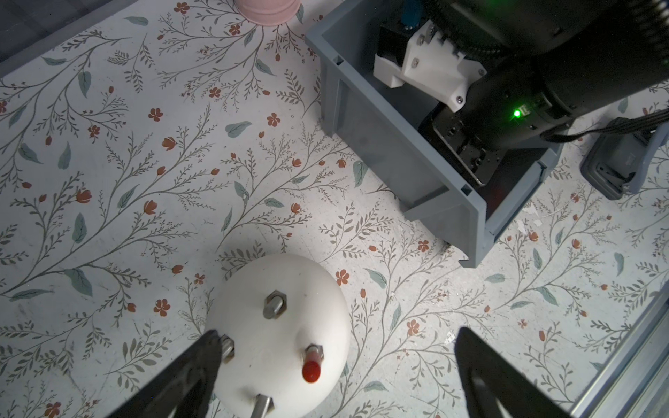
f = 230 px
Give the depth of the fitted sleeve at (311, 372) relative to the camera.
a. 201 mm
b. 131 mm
b.
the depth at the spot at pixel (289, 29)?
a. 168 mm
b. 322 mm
b.
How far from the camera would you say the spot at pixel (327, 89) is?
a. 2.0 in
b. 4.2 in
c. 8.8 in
c.
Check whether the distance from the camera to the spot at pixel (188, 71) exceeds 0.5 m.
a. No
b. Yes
a.
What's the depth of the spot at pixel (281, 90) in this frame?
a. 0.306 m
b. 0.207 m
a.
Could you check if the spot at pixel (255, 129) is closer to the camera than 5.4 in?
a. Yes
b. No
b.
